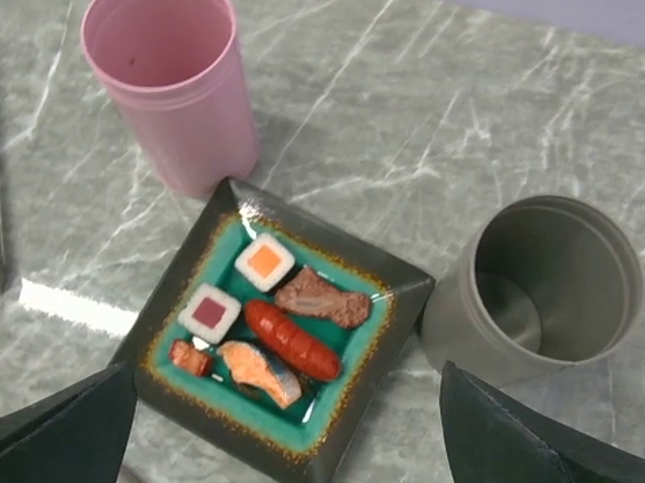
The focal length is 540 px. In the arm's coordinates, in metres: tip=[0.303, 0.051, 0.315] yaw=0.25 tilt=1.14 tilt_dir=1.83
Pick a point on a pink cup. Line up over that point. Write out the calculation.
Pink cup: pixel (161, 46)
Where the gripper would land: (311, 429)
Error right in the image ≈ -0.118 m
Error up in the image ≈ 0.298 m
Image right, in the arm's axes = (cos(yaw), sin(yaw)) = (cos(0.25), sin(0.25)) = (0.969, 0.247)
Image up, in the arm's axes = (-sin(yaw), cos(yaw)) = (-0.247, 0.969)
Move = error right × image right + error up × image up = -0.118 × (0.969, 0.247) + 0.298 × (-0.247, 0.969) = (-0.188, 0.260) m
Goal = tip + move = (0.303, 0.051) + (-0.188, 0.260) = (0.115, 0.311) m
Length of the move = √((-0.188)² + 0.260²) = 0.321 m
Lined up already (within 0.02 m)? 0.321 ≥ 0.02, so no
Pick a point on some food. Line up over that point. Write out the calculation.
Food: pixel (306, 353)
Where the gripper would land: (311, 429)
Error right in the image ≈ -0.003 m
Error up in the image ≈ 0.057 m
Image right, in the arm's axes = (cos(yaw), sin(yaw)) = (cos(0.25), sin(0.25)) = (0.969, 0.247)
Image up, in the arm's axes = (-sin(yaw), cos(yaw)) = (-0.247, 0.969)
Move = error right × image right + error up × image up = -0.003 × (0.969, 0.247) + 0.057 × (-0.247, 0.969) = (-0.017, 0.054) m
Goal = tip + move = (0.303, 0.051) + (-0.017, 0.054) = (0.286, 0.105) m
Length of the move = √((-0.017)² + 0.054²) = 0.057 m
Lined up already (within 0.02 m)? 0.057 ≥ 0.02, so no
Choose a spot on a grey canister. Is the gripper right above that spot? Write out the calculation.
Grey canister: pixel (541, 296)
Where the gripper would land: (311, 429)
Error right in the image ≈ 0.189 m
Error up in the image ≈ 0.105 m
Image right, in the arm's axes = (cos(yaw), sin(yaw)) = (cos(0.25), sin(0.25)) = (0.969, 0.247)
Image up, in the arm's axes = (-sin(yaw), cos(yaw)) = (-0.247, 0.969)
Move = error right × image right + error up × image up = 0.189 × (0.969, 0.247) + 0.105 × (-0.247, 0.969) = (0.157, 0.148) m
Goal = tip + move = (0.303, 0.051) + (0.157, 0.148) = (0.460, 0.199) m
Length of the move = √(0.157² + 0.148²) = 0.216 m
Lined up (within 0.02 m)? 0.216 ≥ 0.02, so no
